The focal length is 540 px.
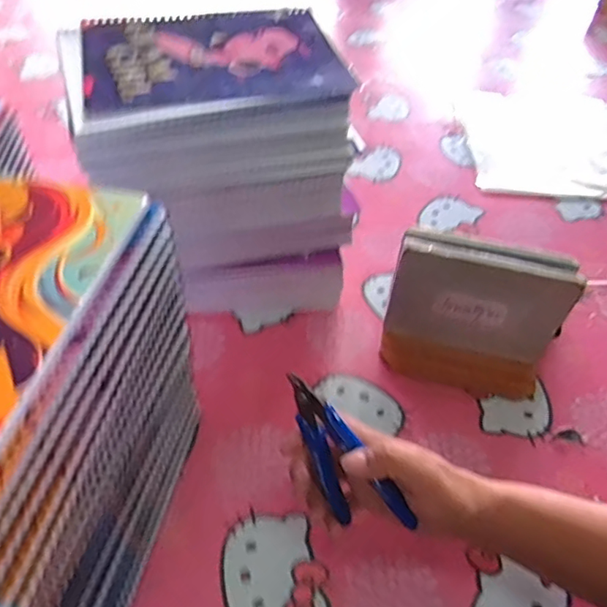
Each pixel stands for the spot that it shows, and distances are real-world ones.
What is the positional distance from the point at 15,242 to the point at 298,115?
0.705 ft

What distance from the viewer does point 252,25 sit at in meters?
0.462

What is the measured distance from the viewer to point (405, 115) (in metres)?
0.810

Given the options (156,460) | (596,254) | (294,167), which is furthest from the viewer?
(596,254)

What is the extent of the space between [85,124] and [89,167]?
1.08 inches

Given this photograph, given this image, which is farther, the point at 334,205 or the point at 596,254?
the point at 596,254

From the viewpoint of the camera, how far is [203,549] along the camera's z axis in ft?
1.329

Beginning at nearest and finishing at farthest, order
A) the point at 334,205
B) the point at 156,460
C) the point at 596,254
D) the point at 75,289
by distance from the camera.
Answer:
the point at 75,289, the point at 156,460, the point at 334,205, the point at 596,254

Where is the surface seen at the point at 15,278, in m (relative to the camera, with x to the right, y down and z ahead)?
(-0.138, -0.012, 0.261)

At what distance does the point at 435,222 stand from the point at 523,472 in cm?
31.0

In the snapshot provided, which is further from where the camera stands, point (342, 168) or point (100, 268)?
point (342, 168)

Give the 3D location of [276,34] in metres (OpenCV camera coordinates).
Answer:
(-0.023, -0.222, 0.441)

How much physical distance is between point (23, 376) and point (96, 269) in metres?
0.064

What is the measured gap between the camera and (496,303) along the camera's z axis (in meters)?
0.476

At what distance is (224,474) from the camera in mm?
442

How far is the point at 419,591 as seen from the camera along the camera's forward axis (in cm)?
39.7

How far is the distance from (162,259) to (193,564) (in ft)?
0.755

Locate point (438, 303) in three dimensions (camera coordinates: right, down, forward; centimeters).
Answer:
(12.3, -0.1, 49.2)

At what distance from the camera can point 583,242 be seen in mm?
643

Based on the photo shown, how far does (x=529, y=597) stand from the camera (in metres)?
0.395

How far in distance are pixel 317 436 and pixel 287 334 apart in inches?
7.56

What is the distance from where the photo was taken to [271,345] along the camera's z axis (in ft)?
1.738
